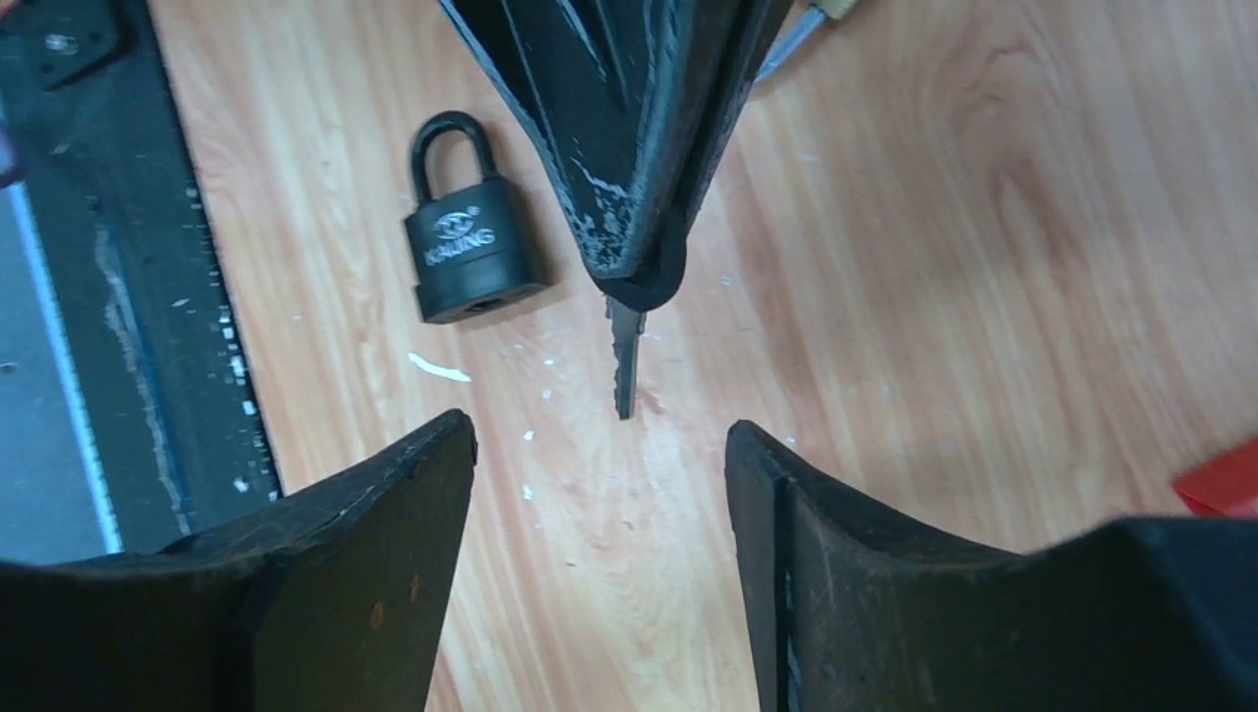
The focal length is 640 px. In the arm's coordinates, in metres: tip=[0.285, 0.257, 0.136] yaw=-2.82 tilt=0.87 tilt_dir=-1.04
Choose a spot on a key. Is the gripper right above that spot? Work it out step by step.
Key: pixel (622, 310)
Spot straight below the gripper: (684, 385)
Offset right in the image ≈ 0.009 m, ignoring height (the point only appears left of the landing spot because of the viewpoint)
Offset up in the image ≈ 0.028 m
Image right, in the arm's axes = (cos(yaw), sin(yaw)) = (cos(-2.82), sin(-2.82)) = (-0.949, -0.316)
Image up, in the arm's axes = (-sin(yaw), cos(yaw)) = (0.316, -0.949)
Move = offset right × image right + offset up × image up = 0.009 × (-0.949, -0.316) + 0.028 × (0.316, -0.949) = (0.000, -0.029) m
Target = tip + move = (0.285, 0.257) + (0.000, -0.029) = (0.285, 0.228) m
Length of the move = √(0.000² + (-0.029)²) = 0.029 m
Lined up (within 0.02 m)? 0.029 ≥ 0.02, so no
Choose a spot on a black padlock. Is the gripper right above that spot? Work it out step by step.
Black padlock: pixel (478, 260)
Spot straight below the gripper: (684, 385)
Offset right in the image ≈ -0.080 m
Offset up in the image ≈ 0.053 m
Image right, in the arm's axes = (cos(yaw), sin(yaw)) = (cos(-2.82), sin(-2.82)) = (-0.949, -0.316)
Image up, in the arm's axes = (-sin(yaw), cos(yaw)) = (0.316, -0.949)
Move = offset right × image right + offset up × image up = -0.080 × (-0.949, -0.316) + 0.053 × (0.316, -0.949) = (0.093, -0.025) m
Target = tip + move = (0.285, 0.257) + (0.093, -0.025) = (0.378, 0.232) m
Length of the move = √(0.093² + (-0.025)²) = 0.096 m
Lined up (within 0.02 m)? 0.096 ≥ 0.02, so no
